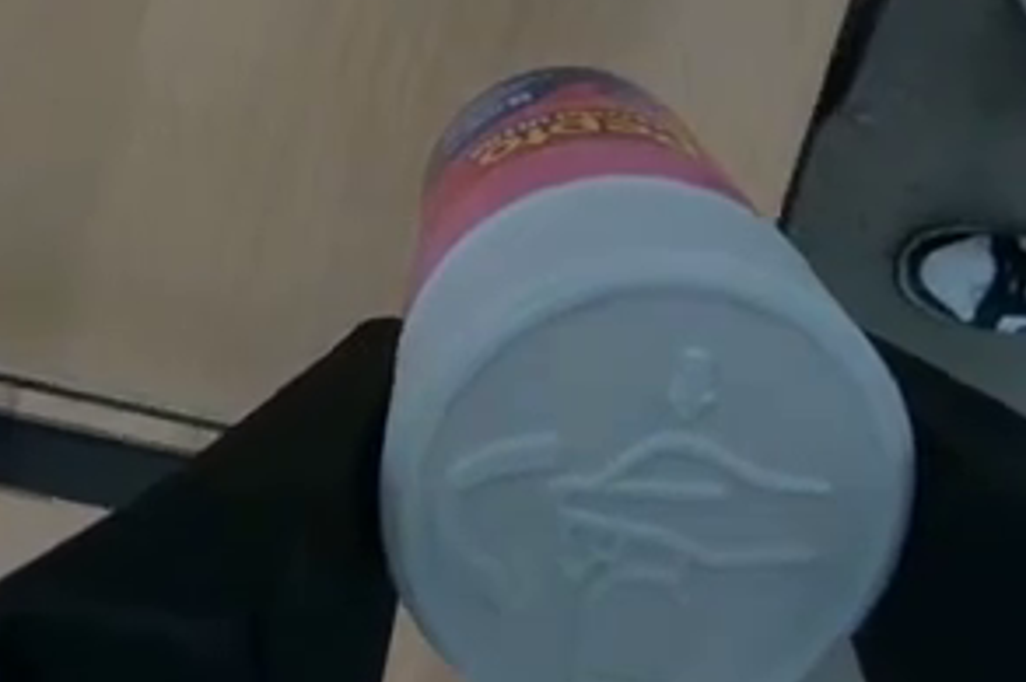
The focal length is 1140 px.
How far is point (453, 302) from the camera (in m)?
0.085
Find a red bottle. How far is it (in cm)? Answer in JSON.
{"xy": [590, 295], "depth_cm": 7.8}
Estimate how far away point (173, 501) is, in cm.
7.0
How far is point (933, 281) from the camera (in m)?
1.204
